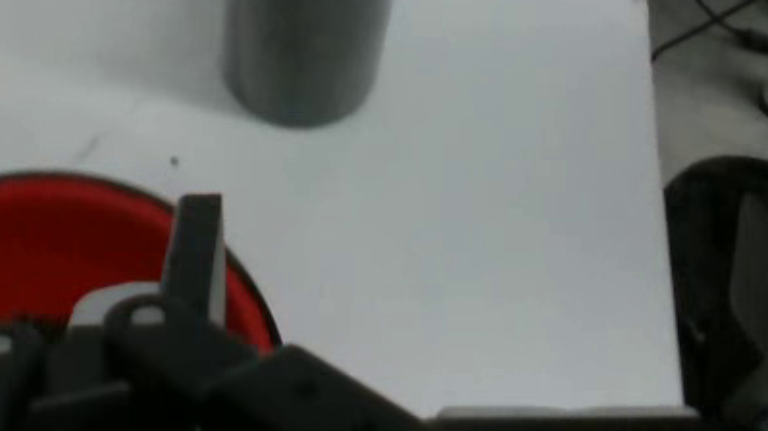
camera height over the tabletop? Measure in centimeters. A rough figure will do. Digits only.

40

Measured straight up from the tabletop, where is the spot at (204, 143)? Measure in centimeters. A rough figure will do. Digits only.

0

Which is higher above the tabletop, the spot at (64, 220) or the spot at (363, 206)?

spot at (64, 220)

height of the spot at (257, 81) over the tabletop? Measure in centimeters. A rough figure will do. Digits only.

3

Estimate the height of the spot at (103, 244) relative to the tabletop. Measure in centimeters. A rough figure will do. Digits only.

4

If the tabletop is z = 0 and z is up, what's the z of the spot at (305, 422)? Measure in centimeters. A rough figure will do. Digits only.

29

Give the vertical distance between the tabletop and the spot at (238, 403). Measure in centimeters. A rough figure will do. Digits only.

28

